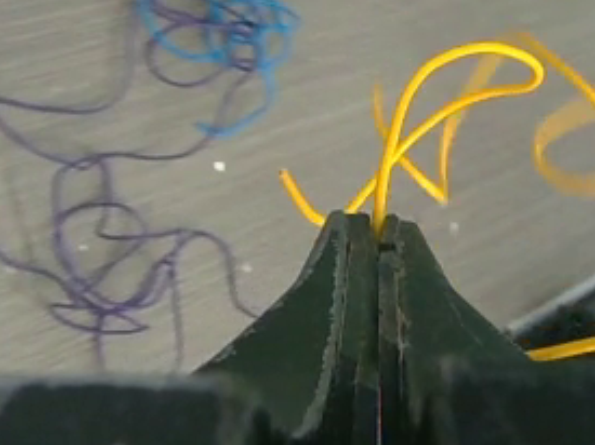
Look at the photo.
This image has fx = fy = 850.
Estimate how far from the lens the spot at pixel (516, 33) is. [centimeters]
Around 56.3 cm.

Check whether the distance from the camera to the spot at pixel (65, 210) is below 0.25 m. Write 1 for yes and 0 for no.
0

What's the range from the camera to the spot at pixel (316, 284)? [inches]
Around 4.2 in.

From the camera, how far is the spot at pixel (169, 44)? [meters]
Around 0.426 m.

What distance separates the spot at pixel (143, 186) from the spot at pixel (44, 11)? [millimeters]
Around 99 mm.

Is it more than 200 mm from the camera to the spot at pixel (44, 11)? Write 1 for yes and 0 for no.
1

